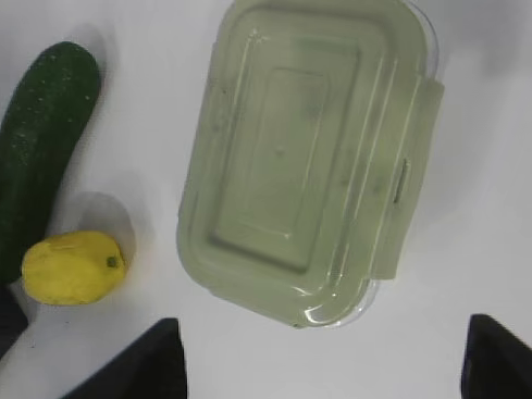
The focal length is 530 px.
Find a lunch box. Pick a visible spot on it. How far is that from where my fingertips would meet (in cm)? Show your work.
Where the fingertips would meet: at (320, 352), depth ≈ 12.1 cm
Lunch box: at (307, 163), depth ≈ 22.0 cm
Forward = object depth - fingertip depth = 22.0 - 12.1 = 9.9 cm
Right of the fingertips ≈ -0.6 cm
Down from the fingertips ≈ -5.7 cm
Total distance = √(forward² + right² + down²) = √(9.9² + (-0.6)² + (-5.7)²) = 11.4 cm
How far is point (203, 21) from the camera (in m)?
0.314
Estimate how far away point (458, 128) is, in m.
0.252
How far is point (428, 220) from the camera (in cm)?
25.9
